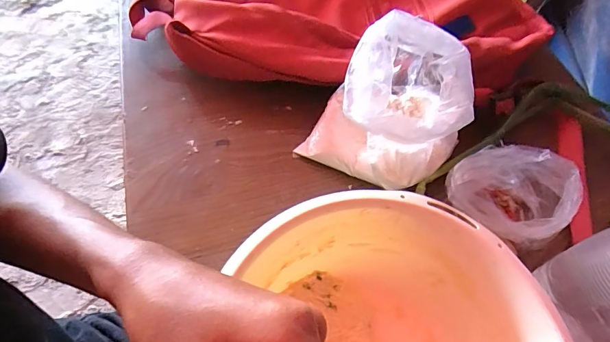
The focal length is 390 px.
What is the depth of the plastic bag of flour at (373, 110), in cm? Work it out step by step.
Endpoints: (447, 31), (358, 179)
Actual size ≈ 17.4 cm
Size in pixels = √((447 − 358)² + (179 − 31)²) = 173 px
Depth = focal length × actual size / size in pixels = 390 × 17.4 / 173 = 39.2 cm
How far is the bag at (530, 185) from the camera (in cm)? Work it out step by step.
Endpoints: (465, 157), (567, 226)
Actual size ≈ 11.6 cm
Size in pixels = √((567 − 465)² + (226 − 157)²) = 123 px
Depth = focal length × actual size / size in pixels = 390 × 11.6 / 123 = 36.8 cm
